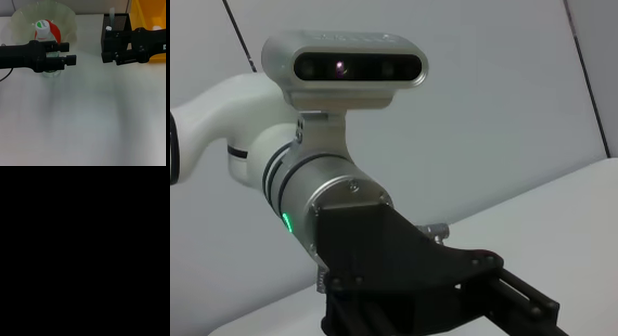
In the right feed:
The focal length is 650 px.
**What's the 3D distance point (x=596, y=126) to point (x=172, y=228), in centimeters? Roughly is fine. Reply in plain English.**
About 57 centimetres, straight-line.

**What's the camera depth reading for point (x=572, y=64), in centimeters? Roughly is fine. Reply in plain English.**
Around 87 centimetres.

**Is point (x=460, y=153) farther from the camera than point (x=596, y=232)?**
yes

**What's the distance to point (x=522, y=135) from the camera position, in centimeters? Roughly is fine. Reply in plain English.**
Somewhere near 88 centimetres.

